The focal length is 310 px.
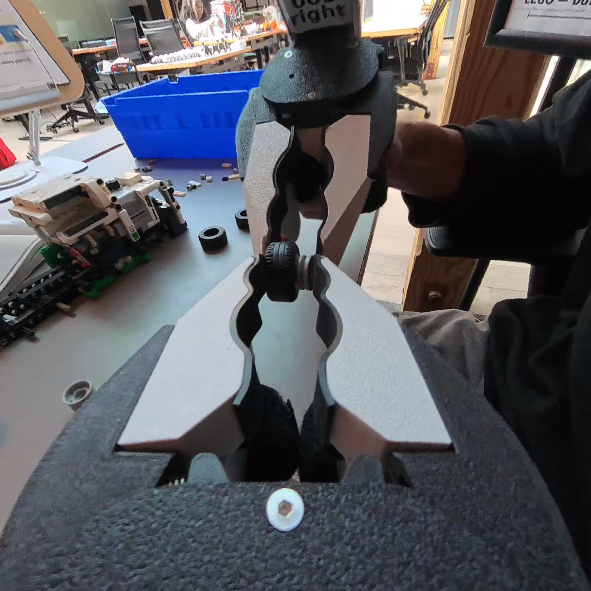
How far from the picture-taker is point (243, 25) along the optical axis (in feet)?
12.493

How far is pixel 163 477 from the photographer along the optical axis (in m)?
0.057

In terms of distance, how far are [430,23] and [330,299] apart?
12.135ft

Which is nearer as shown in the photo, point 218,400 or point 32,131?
point 218,400

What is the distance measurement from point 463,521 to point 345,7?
0.759ft

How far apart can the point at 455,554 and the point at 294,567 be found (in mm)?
24

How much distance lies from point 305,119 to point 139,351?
0.172 m

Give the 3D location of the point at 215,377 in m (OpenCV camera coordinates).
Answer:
(-0.020, 0.021, 0.077)

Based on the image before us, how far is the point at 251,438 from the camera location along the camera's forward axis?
0.568 ft

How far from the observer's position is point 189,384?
7.5cm

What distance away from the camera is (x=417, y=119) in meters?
3.188

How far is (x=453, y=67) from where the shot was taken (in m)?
0.683

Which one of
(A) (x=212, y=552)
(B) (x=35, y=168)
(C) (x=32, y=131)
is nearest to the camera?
(A) (x=212, y=552)

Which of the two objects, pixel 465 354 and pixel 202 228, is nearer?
pixel 465 354

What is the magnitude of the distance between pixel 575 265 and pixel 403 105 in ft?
12.686

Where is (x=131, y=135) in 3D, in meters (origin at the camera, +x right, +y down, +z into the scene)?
(-0.304, -0.295, 0.562)

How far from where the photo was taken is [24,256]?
12.77 inches

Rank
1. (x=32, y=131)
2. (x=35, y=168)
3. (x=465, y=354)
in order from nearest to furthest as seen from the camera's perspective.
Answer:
(x=465, y=354), (x=32, y=131), (x=35, y=168)

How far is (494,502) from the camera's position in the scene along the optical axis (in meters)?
0.055

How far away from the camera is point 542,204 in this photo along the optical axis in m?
0.325

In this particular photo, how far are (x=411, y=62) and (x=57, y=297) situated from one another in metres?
3.497

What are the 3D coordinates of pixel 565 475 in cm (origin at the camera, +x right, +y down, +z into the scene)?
(17.7, 11.8, 20.5)

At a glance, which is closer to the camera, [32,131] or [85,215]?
[85,215]
